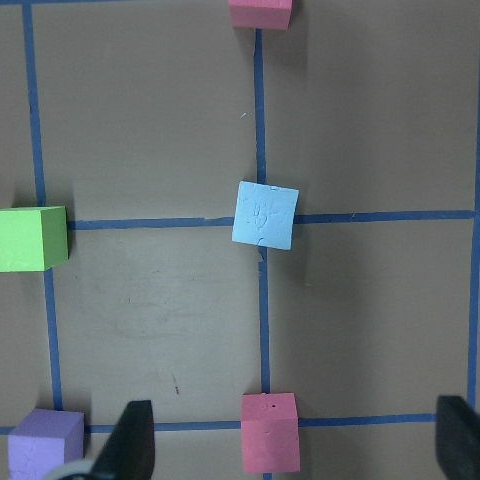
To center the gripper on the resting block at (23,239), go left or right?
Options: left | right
left
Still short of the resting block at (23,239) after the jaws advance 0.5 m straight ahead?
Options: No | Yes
No
